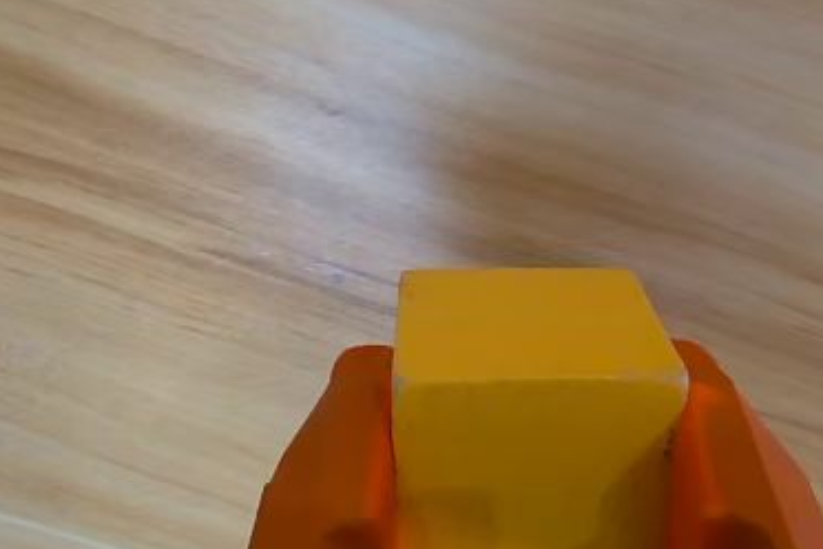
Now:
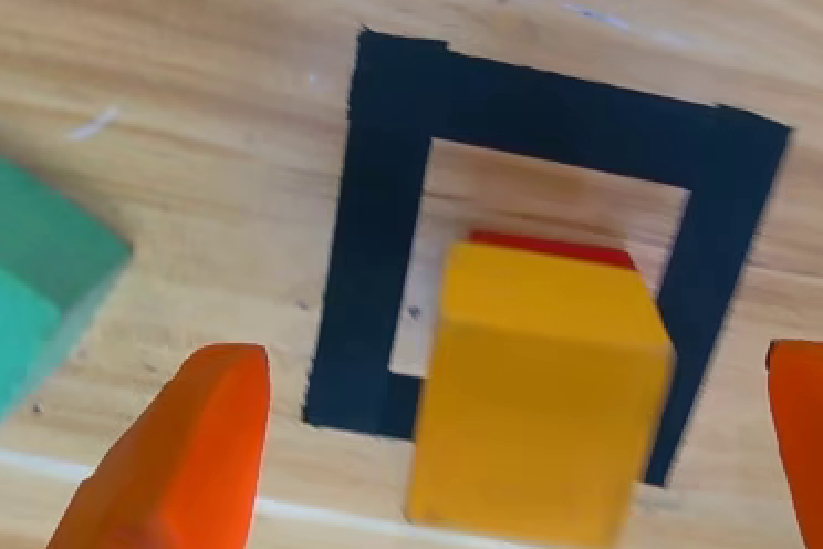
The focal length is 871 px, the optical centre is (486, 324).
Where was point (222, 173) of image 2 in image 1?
out of view
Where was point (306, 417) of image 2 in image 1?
out of view
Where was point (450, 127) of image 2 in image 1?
out of view
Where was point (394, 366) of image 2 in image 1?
out of view
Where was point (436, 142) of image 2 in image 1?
out of view
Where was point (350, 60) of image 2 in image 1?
out of view
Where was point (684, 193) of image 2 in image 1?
out of view
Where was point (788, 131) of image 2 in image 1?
out of view
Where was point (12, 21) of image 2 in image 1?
out of view
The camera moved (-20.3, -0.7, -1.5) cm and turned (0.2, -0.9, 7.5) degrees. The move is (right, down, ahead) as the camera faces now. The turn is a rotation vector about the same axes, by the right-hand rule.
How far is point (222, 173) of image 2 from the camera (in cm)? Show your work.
Match in image 1: out of view, so can't triangulate
Depth: about 20.8 cm
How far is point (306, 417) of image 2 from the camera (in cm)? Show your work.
Match in image 1: out of view, so can't triangulate
Depth: about 23.5 cm
